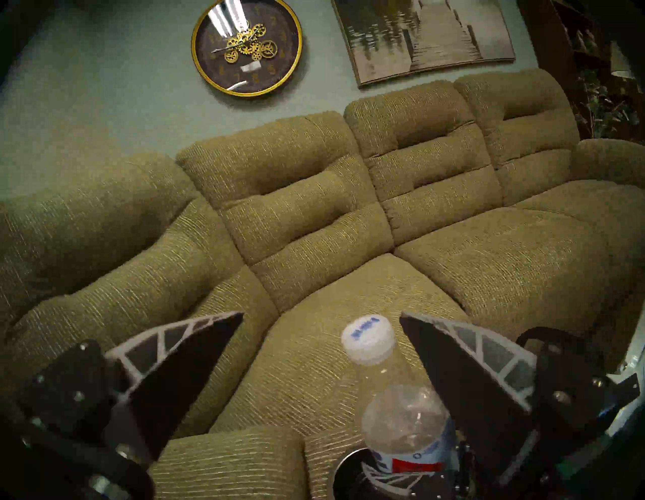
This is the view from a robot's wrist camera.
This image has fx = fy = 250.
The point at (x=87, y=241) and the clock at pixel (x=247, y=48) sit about 126 centimeters from each other.
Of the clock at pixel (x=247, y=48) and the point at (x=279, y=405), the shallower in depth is the point at (x=279, y=405).
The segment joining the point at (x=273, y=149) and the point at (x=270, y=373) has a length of 74 centimeters.
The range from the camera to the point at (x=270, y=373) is 57 centimeters.
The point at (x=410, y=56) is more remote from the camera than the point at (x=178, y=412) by 119 centimeters.
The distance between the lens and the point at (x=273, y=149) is 89 centimeters.
